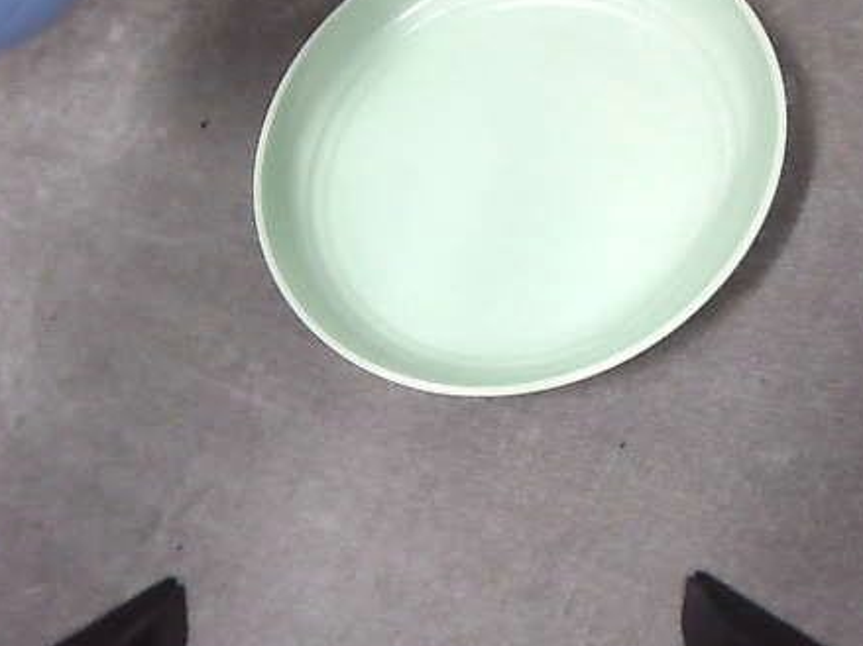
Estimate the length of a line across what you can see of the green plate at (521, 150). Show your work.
Actual span ≈ 20.5 cm
Edges: (256, 159), (781, 159)
Apparent span = 781 − 256 = 525 px
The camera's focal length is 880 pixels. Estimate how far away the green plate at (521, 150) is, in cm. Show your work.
Distance = focal length × actual span / apparent span = 880 × 20.5 / 525 = 34.4 cm
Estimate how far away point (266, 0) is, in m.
0.420
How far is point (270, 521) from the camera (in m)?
0.342
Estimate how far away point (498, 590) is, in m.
0.311
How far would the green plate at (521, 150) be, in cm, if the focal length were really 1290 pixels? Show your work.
Distance = focal length × actual span / apparent span = 1290 × 20.5 / 525 = 50.4 cm
